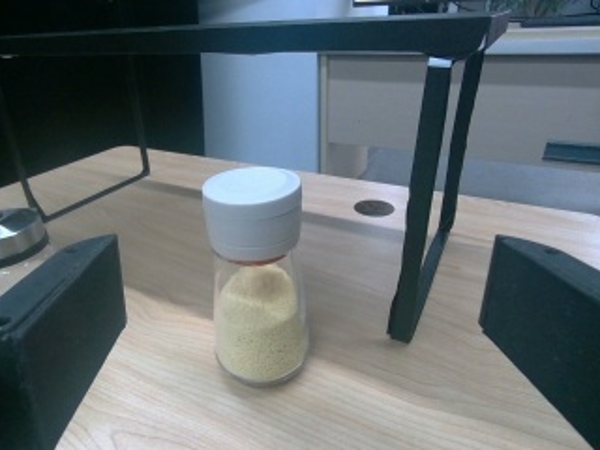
true distance the spot at pixel (501, 216) to the spot at pixel (537, 225) - 1.7 inches
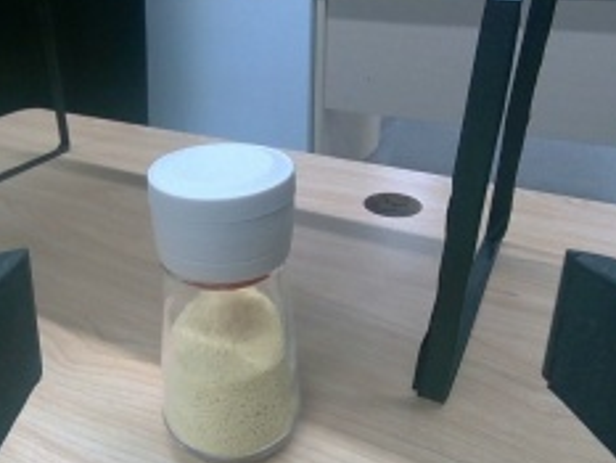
true distance the spot at pixel (130, 459) to the spot at pixel (387, 292) - 9.5 inches
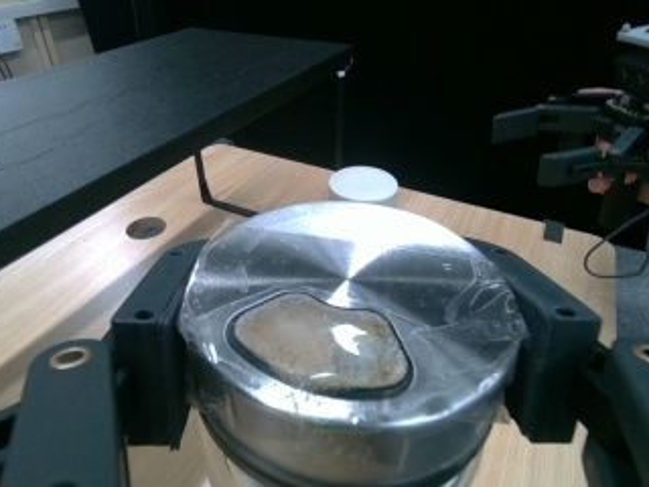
true distance the spot at pixel (396, 80) to the spot at pixel (380, 55) - 2.6 inches
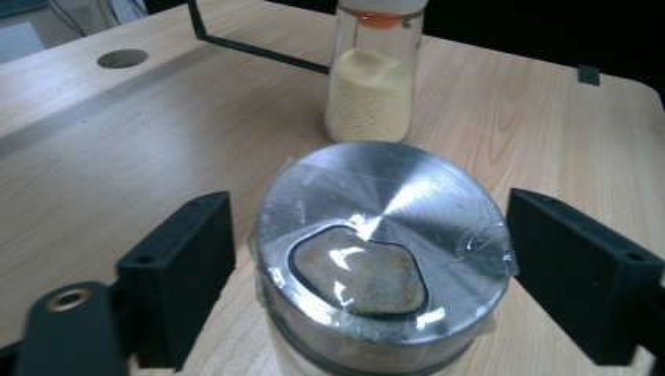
true distance the spot at pixel (179, 55) to the spot at pixel (102, 132) - 6.4 inches
